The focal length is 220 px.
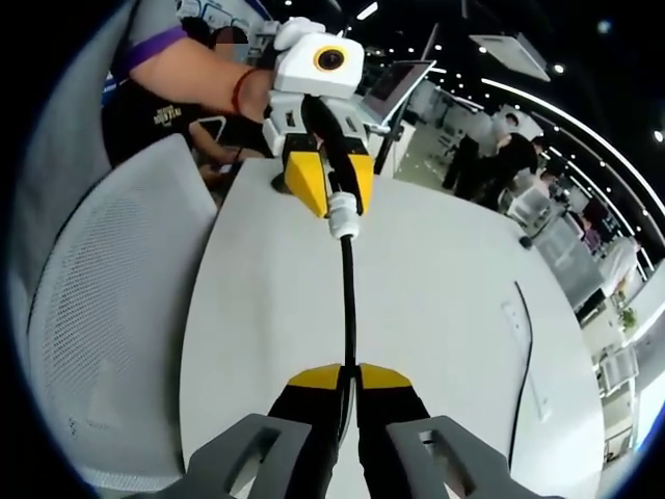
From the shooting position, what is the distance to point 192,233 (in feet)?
0.937

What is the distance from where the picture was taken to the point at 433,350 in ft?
0.925

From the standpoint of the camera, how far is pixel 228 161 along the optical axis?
2.421ft

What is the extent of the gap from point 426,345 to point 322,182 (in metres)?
0.266

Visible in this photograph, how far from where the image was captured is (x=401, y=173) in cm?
280.9

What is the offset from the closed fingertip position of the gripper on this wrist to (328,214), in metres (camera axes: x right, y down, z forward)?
(-0.013, -0.090, 0.011)

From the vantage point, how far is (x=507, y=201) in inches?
83.97

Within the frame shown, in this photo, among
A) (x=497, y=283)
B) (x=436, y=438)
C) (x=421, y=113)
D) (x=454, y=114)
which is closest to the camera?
(x=436, y=438)

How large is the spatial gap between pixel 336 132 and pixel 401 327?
0.260 meters

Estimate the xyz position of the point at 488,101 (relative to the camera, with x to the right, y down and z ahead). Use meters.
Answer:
(3.271, -3.525, 3.132)

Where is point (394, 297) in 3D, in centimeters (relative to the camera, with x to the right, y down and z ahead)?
(8.0, 6.0, 33.0)

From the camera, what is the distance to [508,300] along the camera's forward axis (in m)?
0.411

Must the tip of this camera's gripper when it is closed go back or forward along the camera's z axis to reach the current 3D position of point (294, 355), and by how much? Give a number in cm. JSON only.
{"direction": "forward", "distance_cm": 10.7}

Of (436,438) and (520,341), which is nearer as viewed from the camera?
(436,438)

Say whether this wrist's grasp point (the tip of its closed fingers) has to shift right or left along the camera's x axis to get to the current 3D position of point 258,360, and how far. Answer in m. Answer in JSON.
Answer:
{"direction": "left", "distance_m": 0.098}

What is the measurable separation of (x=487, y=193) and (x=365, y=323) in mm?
2920

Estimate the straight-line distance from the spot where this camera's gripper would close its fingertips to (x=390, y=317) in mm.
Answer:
191

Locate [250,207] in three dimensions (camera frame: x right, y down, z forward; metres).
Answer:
(-0.170, -0.096, 0.377)

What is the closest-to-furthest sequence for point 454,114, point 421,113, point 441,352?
point 441,352, point 454,114, point 421,113

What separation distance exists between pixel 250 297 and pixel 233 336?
5.8cm

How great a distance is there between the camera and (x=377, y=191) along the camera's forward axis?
544mm

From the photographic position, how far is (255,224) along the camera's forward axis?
35.2cm

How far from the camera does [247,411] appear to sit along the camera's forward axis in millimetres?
173

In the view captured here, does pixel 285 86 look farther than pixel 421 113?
No

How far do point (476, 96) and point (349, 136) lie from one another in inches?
222.24

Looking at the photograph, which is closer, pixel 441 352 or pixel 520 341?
pixel 441 352
